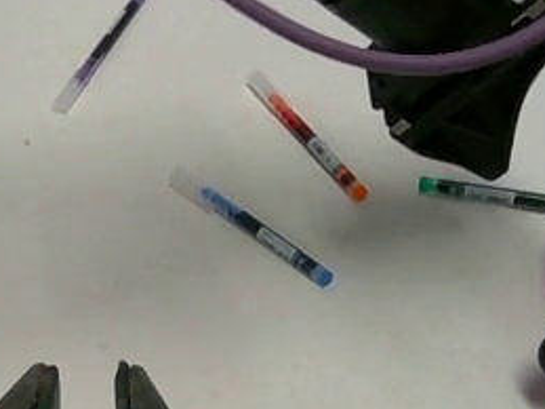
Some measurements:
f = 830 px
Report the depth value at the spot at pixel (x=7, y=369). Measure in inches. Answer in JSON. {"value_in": 20.0}
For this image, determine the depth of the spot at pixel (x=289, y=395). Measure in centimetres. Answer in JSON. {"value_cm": 48.8}
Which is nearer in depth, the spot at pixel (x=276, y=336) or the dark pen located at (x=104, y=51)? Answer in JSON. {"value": "spot at pixel (x=276, y=336)"}
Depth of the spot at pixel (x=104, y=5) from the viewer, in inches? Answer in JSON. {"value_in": 28.6}
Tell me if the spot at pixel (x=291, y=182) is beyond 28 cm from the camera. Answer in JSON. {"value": true}
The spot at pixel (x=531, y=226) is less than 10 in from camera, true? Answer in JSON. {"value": false}
